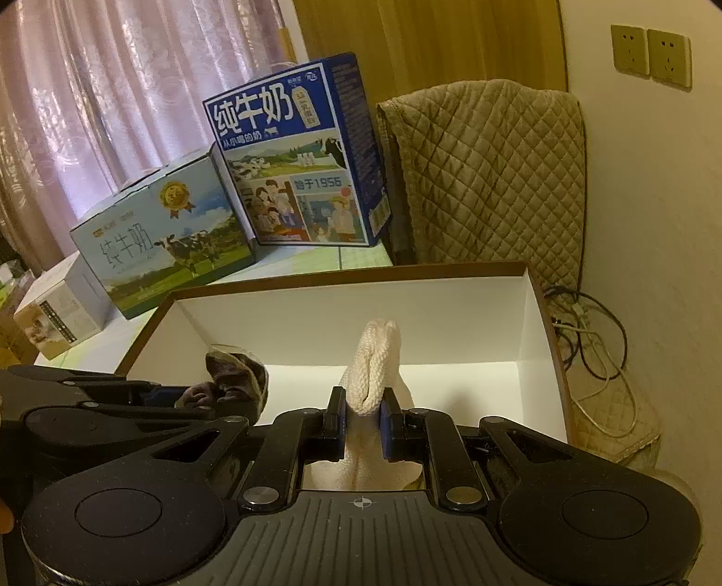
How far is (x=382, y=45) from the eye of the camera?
18.35 inches

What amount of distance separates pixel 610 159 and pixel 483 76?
11.53 inches

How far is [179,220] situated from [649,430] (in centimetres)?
91.4

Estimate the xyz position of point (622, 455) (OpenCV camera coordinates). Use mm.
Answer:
(478, 286, 443)

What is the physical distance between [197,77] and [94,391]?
1.403 m

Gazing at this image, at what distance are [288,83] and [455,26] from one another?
0.331 m

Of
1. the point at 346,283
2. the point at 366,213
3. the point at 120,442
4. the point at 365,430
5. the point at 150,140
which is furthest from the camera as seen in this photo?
the point at 150,140

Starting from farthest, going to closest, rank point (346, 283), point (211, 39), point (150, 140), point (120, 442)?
point (150, 140)
point (211, 39)
point (346, 283)
point (120, 442)

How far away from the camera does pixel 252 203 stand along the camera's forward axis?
0.542 metres

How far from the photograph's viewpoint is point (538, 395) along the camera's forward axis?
0.699 feet

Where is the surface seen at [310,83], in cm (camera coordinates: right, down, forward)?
(-6.2, -26.1, 37.1)

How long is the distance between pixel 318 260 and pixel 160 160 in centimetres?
119.5

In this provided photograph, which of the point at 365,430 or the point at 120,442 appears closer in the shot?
the point at 120,442

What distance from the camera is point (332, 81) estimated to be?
1.197 ft

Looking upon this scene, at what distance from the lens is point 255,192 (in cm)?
52.3

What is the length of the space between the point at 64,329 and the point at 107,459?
63.9 centimetres

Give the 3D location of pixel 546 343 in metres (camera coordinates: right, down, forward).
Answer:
(0.116, 0.030, 0.193)

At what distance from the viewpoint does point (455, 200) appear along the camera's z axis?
577mm

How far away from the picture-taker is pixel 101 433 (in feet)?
0.297

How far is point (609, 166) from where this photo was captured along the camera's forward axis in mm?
516

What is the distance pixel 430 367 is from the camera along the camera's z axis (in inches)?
12.79

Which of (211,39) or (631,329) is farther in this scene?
(211,39)

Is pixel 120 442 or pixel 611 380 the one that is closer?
pixel 120 442
